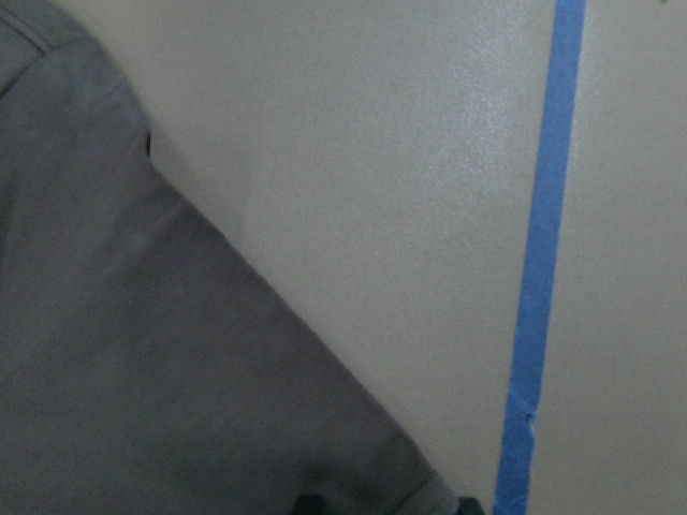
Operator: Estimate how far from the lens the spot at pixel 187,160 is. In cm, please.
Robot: It's about 17.2 cm away.
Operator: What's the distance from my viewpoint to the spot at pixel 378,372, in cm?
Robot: I'd estimate 16.0 cm.
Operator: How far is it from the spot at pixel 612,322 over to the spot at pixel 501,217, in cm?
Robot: Somewhere around 4.9 cm.
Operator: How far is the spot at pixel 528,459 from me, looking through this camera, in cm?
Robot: Roughly 15.5 cm from the viewpoint.
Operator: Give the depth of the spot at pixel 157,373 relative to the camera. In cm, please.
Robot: It's 16.0 cm away.
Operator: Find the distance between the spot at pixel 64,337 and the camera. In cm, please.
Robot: It's about 16.2 cm away.
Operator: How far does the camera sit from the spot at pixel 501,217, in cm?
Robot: 16.7 cm, roughly.
